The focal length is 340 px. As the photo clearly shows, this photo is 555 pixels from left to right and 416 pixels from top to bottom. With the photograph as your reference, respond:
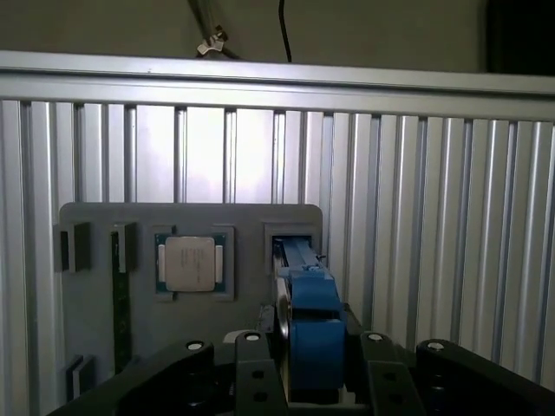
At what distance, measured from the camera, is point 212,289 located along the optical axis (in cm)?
26.3

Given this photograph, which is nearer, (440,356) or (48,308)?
(440,356)

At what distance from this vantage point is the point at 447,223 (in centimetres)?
29.1

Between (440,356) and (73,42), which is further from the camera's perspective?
(73,42)

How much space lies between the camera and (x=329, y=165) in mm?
281

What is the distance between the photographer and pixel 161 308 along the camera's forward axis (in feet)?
0.897

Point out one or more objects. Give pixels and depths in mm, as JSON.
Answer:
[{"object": "disk", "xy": [309, 334], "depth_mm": 127}, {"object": "square processor chip", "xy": [189, 263], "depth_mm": 259}]

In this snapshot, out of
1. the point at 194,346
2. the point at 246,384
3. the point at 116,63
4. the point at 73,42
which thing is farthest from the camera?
the point at 73,42

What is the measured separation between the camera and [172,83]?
270 millimetres

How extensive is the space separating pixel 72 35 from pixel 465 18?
119.8cm

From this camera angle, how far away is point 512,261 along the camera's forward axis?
0.298 meters

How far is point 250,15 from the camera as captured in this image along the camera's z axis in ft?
3.296

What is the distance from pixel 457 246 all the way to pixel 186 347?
265 millimetres

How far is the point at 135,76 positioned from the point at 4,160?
0.400 ft

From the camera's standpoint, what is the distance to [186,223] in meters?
0.267

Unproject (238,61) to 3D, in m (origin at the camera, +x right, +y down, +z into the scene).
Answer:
(-0.032, -0.118, 0.269)

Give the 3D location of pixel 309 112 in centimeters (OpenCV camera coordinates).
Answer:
(2.5, -8.1, 27.7)

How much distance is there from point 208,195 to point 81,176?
10.3cm
